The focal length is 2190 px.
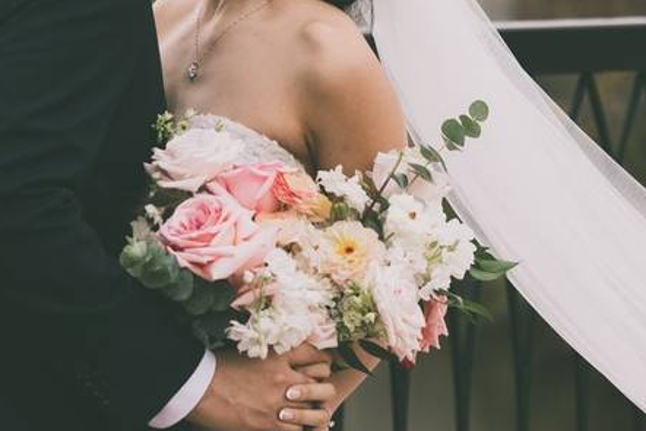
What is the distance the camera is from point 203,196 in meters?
2.61

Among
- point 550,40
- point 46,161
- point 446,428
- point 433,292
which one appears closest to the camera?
point 46,161

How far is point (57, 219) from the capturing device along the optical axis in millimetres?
2331

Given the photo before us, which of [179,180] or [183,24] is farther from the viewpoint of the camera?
[183,24]

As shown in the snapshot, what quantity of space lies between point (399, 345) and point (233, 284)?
23cm

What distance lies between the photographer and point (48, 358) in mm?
2510

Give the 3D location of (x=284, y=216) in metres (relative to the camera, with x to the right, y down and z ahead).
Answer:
(-0.05, 0.00, 2.71)

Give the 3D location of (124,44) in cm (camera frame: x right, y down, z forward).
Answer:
(-22, -19, 241)

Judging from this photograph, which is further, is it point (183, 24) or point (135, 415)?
point (183, 24)

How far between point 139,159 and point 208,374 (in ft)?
0.88

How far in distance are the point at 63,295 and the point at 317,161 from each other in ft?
2.12

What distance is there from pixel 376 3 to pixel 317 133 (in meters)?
0.41

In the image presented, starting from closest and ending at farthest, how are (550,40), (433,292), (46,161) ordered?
1. (46,161)
2. (433,292)
3. (550,40)

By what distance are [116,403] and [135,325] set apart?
10cm

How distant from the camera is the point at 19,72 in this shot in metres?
2.30

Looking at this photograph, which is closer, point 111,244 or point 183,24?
point 111,244

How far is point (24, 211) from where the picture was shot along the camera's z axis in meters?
2.31

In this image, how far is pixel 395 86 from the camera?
334cm

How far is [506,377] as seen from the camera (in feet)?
53.9

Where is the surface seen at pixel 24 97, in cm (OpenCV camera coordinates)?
(-31, -13, 230)

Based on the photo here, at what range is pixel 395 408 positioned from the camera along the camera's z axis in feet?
14.5

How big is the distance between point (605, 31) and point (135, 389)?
2259mm

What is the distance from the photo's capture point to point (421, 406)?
14613 millimetres
